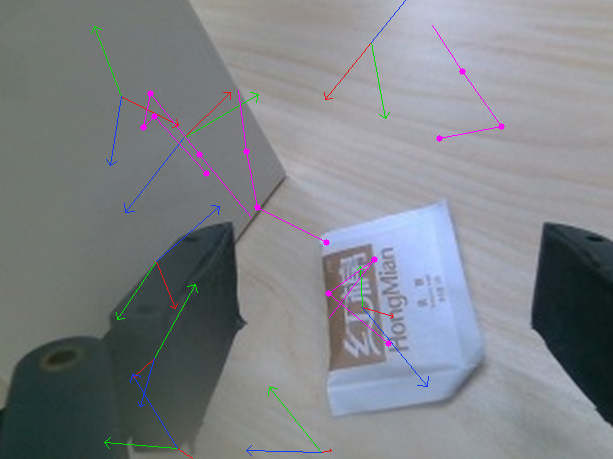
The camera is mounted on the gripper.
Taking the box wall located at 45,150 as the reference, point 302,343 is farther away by 3 cm.
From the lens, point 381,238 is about 17 cm away.
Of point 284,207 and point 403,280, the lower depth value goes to point 403,280.
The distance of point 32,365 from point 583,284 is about 9 cm.
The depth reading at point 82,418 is 6 cm.
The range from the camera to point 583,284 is 8 cm.
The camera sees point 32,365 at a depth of 7 cm.
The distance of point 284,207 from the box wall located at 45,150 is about 9 cm.
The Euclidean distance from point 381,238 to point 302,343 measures 5 cm.
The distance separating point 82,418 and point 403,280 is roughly 12 cm.
